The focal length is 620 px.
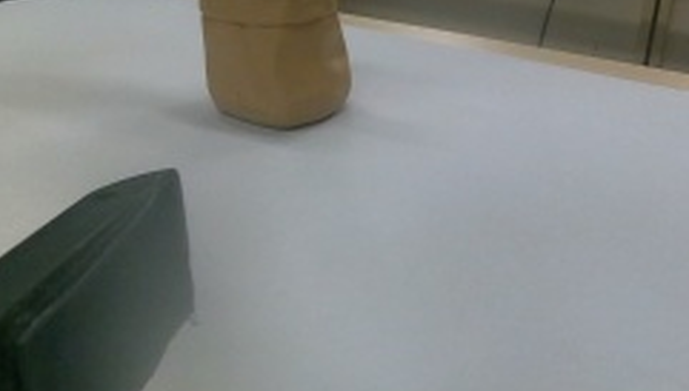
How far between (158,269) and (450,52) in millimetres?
413

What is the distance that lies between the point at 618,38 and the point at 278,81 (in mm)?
1313

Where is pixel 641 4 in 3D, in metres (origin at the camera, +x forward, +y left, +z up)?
(1.343, -0.695, 0.447)

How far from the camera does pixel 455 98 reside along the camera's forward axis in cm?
38.8

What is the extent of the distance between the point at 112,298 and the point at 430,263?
0.604 feet

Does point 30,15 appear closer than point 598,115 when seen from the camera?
No

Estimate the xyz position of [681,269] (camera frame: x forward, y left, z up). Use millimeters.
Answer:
(232, -134, -30)

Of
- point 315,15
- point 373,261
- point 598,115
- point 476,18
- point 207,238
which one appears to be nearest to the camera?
point 373,261

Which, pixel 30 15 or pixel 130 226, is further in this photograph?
pixel 30 15

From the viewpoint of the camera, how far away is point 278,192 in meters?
0.298

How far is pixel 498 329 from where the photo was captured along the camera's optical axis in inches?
8.39

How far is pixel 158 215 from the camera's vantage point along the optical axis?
0.268 feet

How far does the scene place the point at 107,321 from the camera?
7.2cm

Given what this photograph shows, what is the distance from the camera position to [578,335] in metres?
0.207

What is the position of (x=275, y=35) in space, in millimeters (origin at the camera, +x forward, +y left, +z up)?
(331, 35, 85)

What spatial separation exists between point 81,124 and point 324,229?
0.179 meters

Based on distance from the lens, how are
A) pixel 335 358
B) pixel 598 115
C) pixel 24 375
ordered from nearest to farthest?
pixel 24 375 < pixel 335 358 < pixel 598 115

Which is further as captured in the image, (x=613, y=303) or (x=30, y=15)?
(x=30, y=15)

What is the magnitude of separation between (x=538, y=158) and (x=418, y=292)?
0.413ft

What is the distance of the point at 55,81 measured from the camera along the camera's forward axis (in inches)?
16.97

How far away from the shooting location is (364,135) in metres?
0.347

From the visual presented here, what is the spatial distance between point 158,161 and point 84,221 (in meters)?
0.262

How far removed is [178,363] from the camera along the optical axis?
0.691ft
